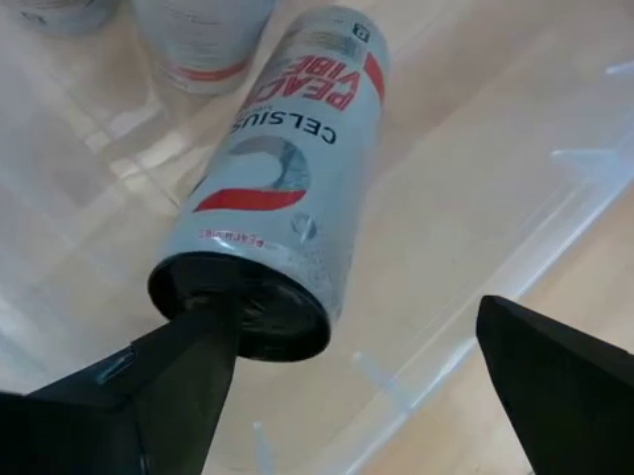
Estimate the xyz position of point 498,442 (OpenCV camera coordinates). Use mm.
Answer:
(130, 148, 306)

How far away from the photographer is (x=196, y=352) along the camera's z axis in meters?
0.079

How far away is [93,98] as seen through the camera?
22.4cm

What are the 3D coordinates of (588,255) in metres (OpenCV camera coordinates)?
(0.199, 0.013, 0.315)

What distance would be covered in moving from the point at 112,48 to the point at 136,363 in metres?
0.213

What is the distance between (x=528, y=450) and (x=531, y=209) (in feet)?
0.817

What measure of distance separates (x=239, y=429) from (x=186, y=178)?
0.154 metres

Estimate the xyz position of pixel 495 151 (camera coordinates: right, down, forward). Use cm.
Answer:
(12.0, -5.8, 29.0)

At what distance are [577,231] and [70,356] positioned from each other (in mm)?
342

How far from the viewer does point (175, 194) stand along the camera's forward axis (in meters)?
0.239

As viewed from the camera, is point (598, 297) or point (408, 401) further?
point (598, 297)

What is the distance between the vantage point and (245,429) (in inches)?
10.17

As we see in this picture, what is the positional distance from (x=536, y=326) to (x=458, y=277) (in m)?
0.213

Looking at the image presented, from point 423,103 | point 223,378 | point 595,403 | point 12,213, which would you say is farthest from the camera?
point 423,103

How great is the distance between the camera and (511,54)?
28.6cm

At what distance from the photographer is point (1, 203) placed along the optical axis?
21.7 centimetres

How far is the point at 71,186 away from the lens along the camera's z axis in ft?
0.737

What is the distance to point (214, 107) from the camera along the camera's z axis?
24.1 cm

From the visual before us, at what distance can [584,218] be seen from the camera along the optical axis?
1.024ft

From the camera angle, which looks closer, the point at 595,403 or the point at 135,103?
the point at 595,403

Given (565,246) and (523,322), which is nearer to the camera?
(523,322)

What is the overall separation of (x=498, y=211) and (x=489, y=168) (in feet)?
0.100

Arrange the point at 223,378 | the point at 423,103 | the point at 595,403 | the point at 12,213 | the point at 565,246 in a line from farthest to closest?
1. the point at 565,246
2. the point at 423,103
3. the point at 12,213
4. the point at 223,378
5. the point at 595,403
